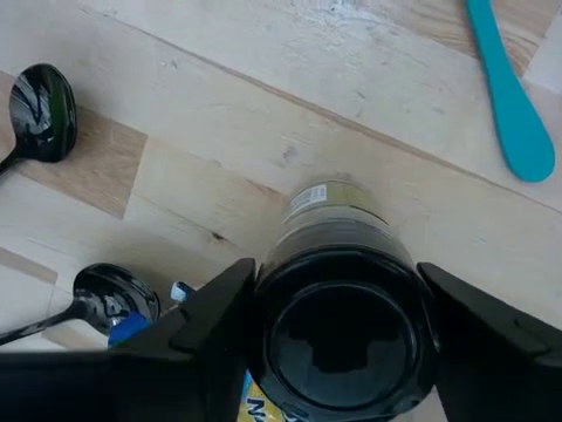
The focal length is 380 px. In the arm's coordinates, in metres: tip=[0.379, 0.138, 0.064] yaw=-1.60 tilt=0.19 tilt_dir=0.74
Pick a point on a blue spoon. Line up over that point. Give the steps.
Blue spoon: pixel (527, 147)
Spot straight below the gripper: (337, 278)
Offset right in the image ≈ 0.078 m
Offset up in the image ≈ 0.034 m
Image right, in the arm's axes = (cos(yaw), sin(yaw)) = (cos(-1.60), sin(-1.60)) = (-0.029, -1.000)
Image up, in the arm's axes = (-sin(yaw), cos(yaw)) = (1.000, -0.029)
Move = offset right · image right + offset up · image up = 0.078 · (-0.029, -1.000) + 0.034 · (1.000, -0.029) = (0.032, -0.079) m
Target = tip + move = (0.379, 0.138) + (0.032, -0.079) = (0.411, 0.059) m
Length of the move = √(0.032² + (-0.079)²) = 0.085 m
Lined up to begin with (within 0.02 m)? 0.085 ≥ 0.02, so no
